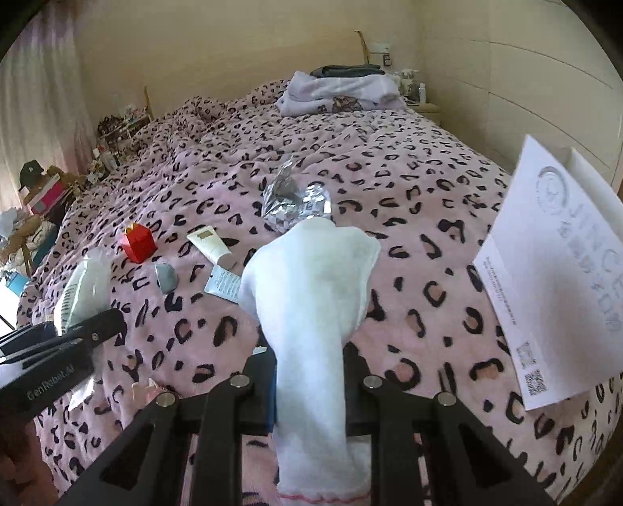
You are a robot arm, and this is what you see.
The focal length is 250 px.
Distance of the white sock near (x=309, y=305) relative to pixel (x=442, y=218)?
Around 298 millimeters.
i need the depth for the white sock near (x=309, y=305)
89 millimeters from the camera.
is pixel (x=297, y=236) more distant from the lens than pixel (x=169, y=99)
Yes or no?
no
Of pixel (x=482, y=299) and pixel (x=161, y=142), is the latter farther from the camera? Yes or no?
yes
